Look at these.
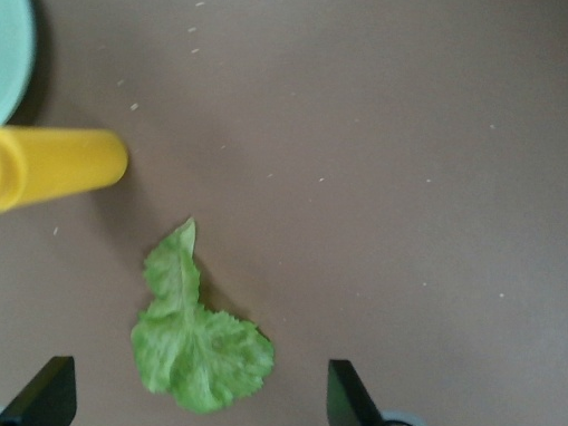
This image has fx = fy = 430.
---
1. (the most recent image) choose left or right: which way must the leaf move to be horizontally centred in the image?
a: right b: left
a
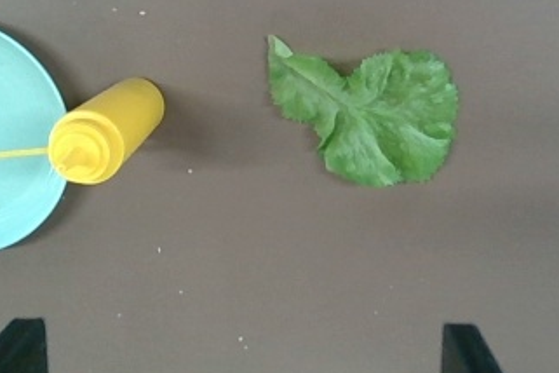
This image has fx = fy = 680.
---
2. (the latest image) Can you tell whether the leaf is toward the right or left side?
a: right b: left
a
